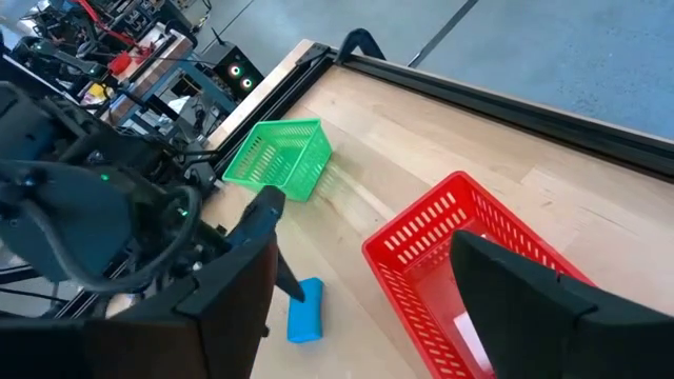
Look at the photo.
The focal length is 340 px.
If something struck the small white charger block located at column 459, row 321 on its right as seen in the photo, would the small white charger block located at column 459, row 321 move toward the edge or the middle of the frame?
a: the middle
b: the edge
a

To push the small white charger block located at column 459, row 321 off the farther of the photo's left and right edges, which side of it do I poke, right or left?
a: right
b: left
a

